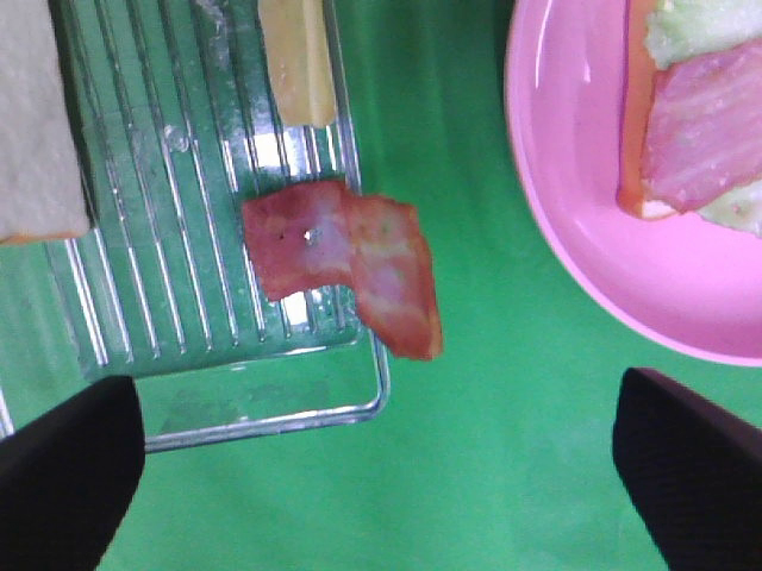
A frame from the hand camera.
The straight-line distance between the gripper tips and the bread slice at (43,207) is 14.4 centimetres.
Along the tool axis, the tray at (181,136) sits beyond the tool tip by 12.6 centimetres.
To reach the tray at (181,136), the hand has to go left.
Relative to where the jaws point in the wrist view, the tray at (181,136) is 3.7 centimetres up.
